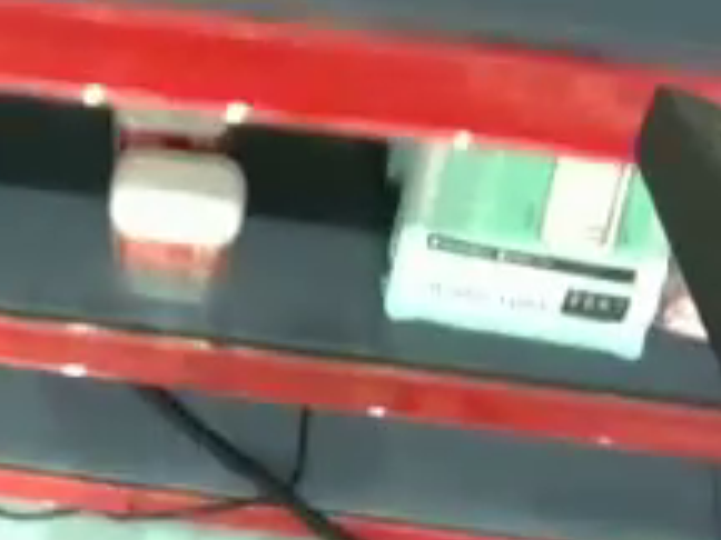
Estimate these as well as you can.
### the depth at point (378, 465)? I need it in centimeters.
Point (378, 465) is at a depth of 114.1 cm.

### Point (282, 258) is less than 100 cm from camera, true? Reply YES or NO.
YES

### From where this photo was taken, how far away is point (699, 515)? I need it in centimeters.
From the viewpoint of this photo, point (699, 515) is 120.4 cm away.

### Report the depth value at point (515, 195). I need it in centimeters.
The distance from the camera to point (515, 195) comes out to 73.4 cm.

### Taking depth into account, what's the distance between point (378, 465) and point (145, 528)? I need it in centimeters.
The direct distance between point (378, 465) and point (145, 528) works out to 25.2 cm.

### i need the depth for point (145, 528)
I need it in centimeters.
From the viewpoint of this photo, point (145, 528) is 115.8 cm away.

